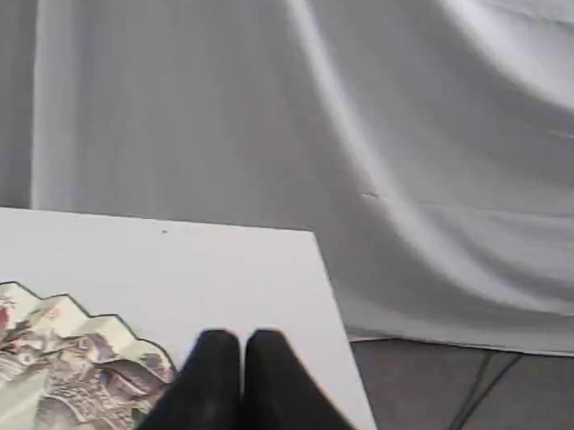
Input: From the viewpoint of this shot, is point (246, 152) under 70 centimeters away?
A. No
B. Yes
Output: A
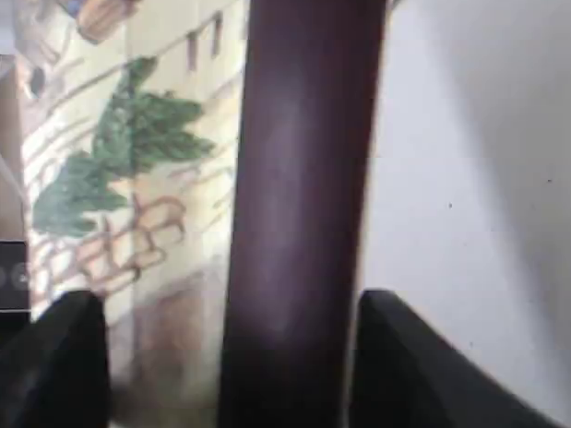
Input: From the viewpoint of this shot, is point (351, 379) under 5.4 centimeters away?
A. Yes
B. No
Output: B
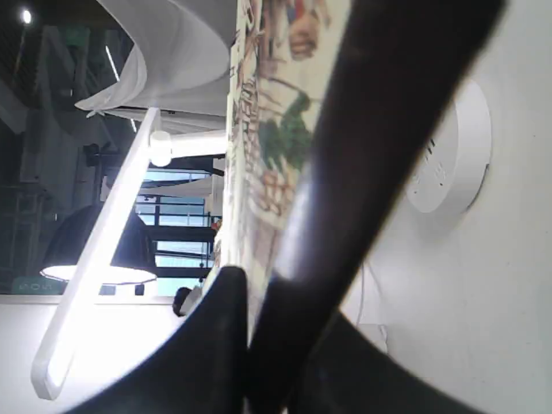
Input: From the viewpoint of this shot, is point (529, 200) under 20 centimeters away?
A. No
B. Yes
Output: A
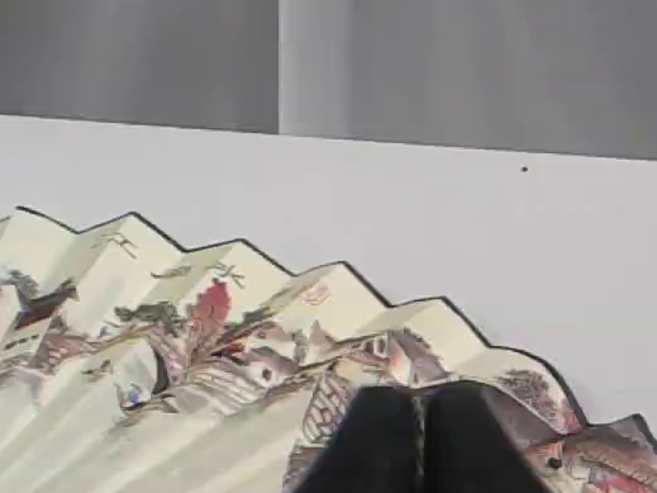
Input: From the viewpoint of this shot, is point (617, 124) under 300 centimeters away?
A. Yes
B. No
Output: A
